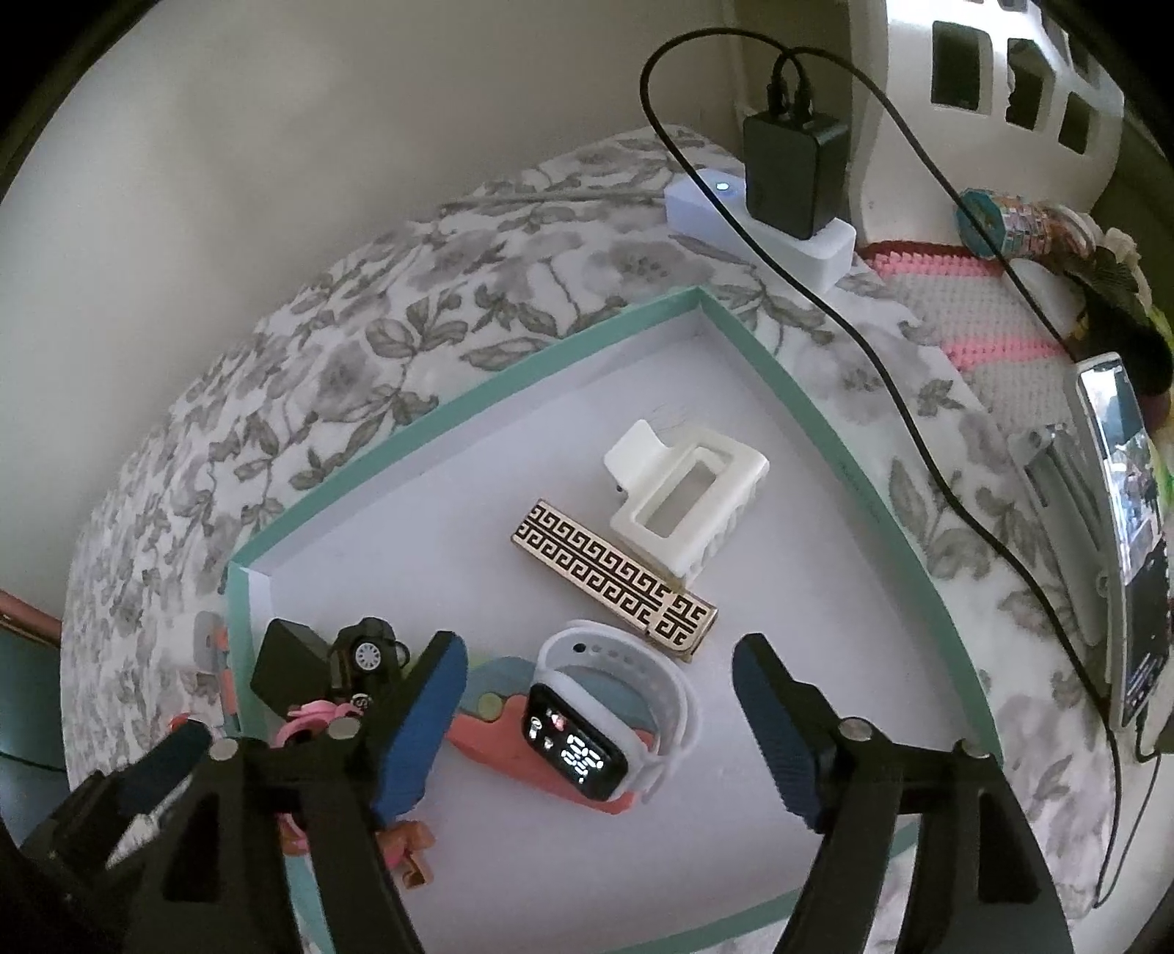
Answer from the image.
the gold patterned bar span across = 0.7 inches
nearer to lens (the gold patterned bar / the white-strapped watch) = the white-strapped watch
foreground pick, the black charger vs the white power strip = the black charger
